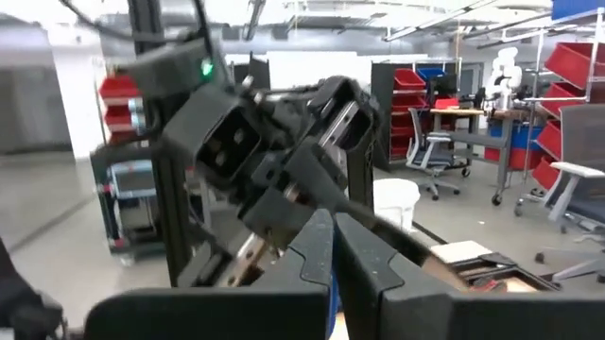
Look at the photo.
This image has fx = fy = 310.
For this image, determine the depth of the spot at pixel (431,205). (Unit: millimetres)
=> 3221
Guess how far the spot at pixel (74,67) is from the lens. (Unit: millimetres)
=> 4672
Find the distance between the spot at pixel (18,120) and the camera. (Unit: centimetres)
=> 468.8
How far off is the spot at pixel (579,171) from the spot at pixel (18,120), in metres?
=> 6.671
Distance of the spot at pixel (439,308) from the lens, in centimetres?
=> 4.0
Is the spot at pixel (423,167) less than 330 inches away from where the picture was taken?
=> yes
